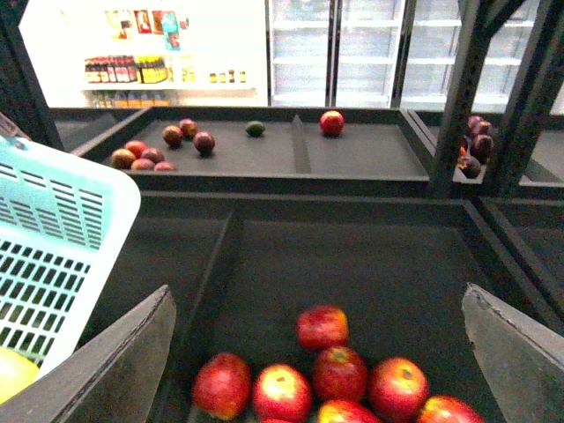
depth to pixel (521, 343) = 77 mm.
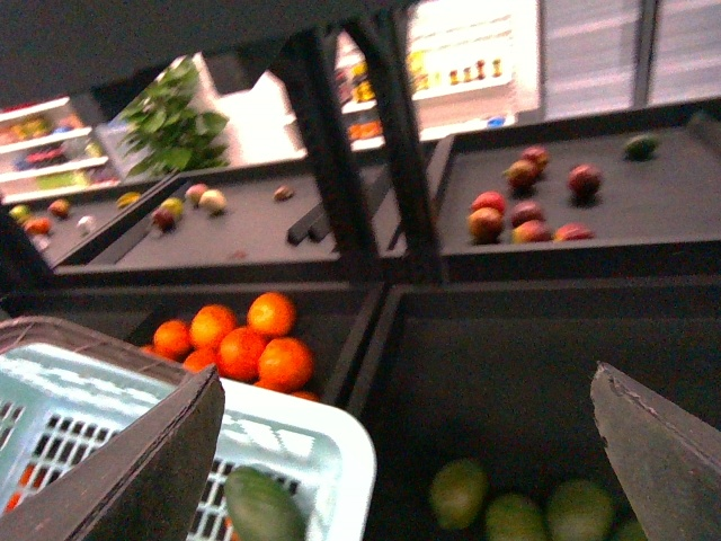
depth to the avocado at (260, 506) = 340 mm.
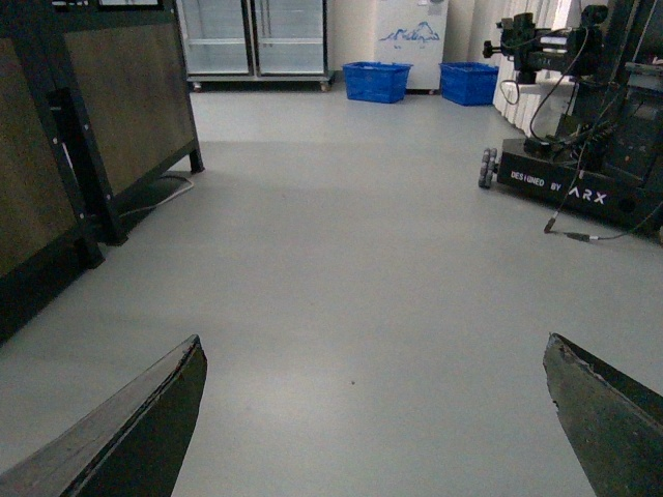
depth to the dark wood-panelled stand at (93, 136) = 1159 mm.
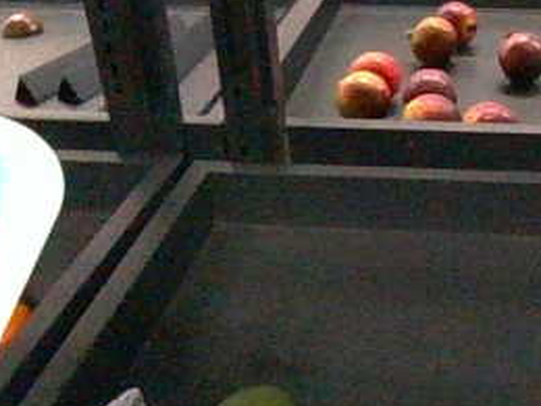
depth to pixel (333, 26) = 1533 mm.
